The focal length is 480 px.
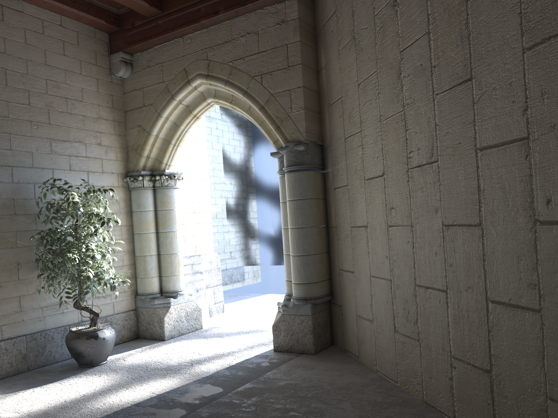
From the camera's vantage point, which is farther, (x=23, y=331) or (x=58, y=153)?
(x=58, y=153)

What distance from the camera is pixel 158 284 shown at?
5.04 metres

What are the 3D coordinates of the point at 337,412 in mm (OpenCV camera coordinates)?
(328, 1027, 2731)

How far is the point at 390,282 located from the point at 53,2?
374cm

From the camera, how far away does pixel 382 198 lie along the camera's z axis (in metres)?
3.15

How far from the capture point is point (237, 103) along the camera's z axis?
4.49 m

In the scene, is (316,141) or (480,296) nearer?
(480,296)

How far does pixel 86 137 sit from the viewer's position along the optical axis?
465cm

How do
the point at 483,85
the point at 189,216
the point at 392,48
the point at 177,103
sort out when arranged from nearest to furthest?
the point at 483,85, the point at 392,48, the point at 177,103, the point at 189,216

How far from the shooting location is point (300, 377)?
339 cm

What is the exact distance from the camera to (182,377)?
359 centimetres

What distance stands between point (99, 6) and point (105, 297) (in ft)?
9.21

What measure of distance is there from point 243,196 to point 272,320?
6.10 feet

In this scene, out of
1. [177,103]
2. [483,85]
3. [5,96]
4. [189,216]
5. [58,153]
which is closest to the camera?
[483,85]

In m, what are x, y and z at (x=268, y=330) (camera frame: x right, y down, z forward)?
(-0.11, 1.03, 5.05)

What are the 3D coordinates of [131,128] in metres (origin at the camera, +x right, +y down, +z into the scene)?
(-1.53, -1.07, 5.01)

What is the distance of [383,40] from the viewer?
299cm

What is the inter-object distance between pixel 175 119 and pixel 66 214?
1553mm

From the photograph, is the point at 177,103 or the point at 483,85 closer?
the point at 483,85

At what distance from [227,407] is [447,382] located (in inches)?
50.4

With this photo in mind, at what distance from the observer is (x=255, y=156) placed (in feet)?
21.2

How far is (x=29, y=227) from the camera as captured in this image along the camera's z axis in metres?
4.12

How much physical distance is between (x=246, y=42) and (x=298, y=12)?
542mm
